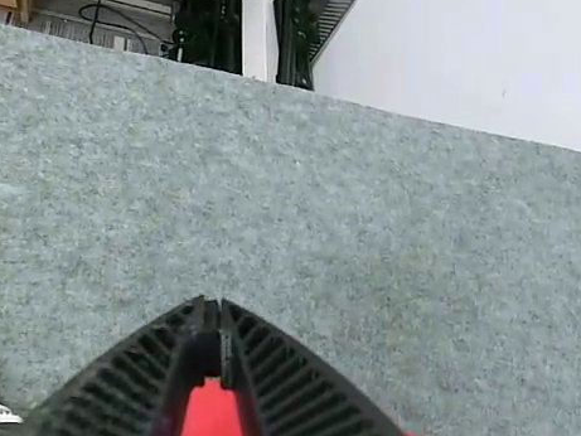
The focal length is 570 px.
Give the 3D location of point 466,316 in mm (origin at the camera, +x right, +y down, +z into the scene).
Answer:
(110, 62, 366)

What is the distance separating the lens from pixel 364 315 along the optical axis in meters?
0.343

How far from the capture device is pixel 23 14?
1097 millimetres

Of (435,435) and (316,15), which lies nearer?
(435,435)

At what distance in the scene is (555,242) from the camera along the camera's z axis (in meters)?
0.410

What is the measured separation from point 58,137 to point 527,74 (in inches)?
18.31

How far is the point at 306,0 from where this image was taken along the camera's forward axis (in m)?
1.139

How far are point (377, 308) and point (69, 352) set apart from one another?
0.177 meters

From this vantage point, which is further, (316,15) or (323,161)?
(316,15)

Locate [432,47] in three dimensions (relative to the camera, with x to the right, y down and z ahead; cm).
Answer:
(18.4, -22.2, 76.5)

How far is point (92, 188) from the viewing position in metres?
0.321

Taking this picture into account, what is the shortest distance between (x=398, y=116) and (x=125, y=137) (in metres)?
0.191

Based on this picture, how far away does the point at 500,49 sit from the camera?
636 millimetres

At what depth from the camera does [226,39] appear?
3.765ft

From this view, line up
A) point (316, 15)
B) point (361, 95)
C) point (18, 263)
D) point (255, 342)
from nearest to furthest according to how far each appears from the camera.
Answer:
point (255, 342) < point (18, 263) < point (361, 95) < point (316, 15)

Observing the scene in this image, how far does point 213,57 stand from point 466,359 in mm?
927

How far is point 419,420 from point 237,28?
0.980m

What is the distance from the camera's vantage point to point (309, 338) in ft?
1.072

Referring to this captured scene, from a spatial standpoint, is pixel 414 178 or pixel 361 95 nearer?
pixel 414 178

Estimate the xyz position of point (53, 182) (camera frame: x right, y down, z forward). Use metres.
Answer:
(-0.133, -0.020, 0.315)

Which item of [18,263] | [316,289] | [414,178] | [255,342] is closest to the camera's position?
[255,342]

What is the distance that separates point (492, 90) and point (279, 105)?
34.4cm

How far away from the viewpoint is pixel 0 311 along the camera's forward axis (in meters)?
0.279
